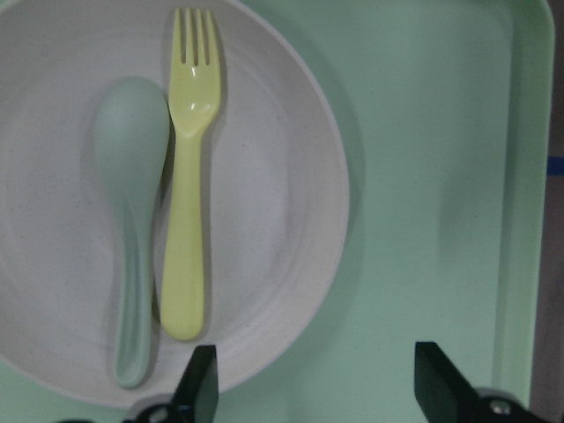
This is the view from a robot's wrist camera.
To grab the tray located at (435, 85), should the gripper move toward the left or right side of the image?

right

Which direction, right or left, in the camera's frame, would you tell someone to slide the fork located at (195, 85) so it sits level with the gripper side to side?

right

